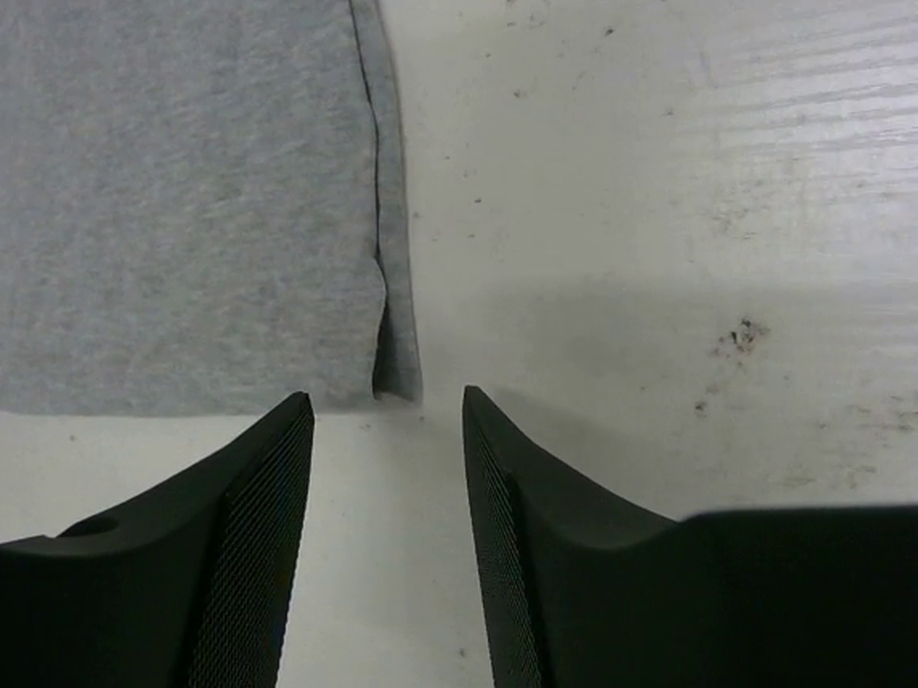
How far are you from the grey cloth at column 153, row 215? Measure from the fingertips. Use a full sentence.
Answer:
The straight-line distance between the gripper tips and the grey cloth at column 153, row 215 is 13.5 centimeters.
